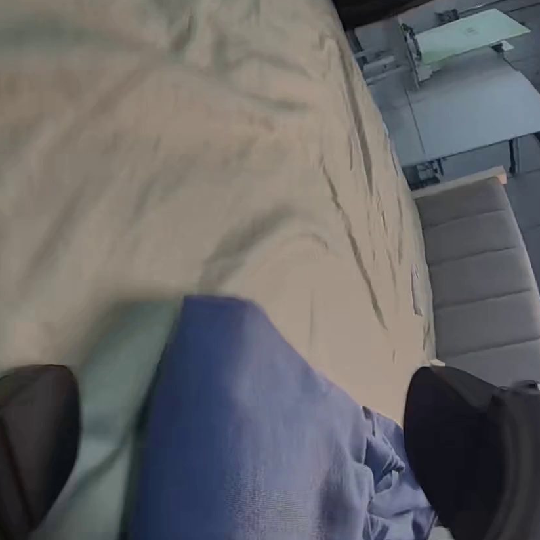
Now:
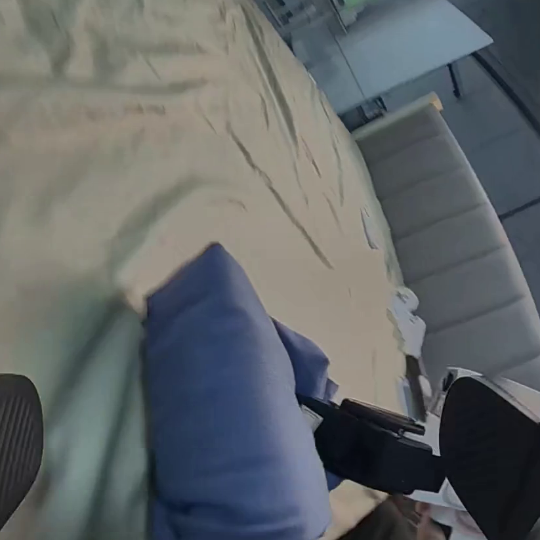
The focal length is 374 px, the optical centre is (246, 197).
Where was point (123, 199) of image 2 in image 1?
[223, 213]
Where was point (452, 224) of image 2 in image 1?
[496, 303]
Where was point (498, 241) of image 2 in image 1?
[539, 329]
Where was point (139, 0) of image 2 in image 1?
[257, 6]
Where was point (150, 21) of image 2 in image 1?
[264, 29]
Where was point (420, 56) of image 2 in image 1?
[488, 126]
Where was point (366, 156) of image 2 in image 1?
[422, 218]
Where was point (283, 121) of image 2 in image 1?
[363, 165]
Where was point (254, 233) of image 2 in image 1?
[330, 278]
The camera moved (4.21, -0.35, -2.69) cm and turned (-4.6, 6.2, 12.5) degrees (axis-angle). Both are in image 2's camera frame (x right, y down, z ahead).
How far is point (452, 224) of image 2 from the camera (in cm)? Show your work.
Match in image 1: (496, 303)
Lens distortion: too large to triangulate
Depth ≈ 103.3 cm
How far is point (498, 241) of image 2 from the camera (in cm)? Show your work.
Match in image 1: (539, 329)
Lens distortion: too large to triangulate
Depth ≈ 92.2 cm
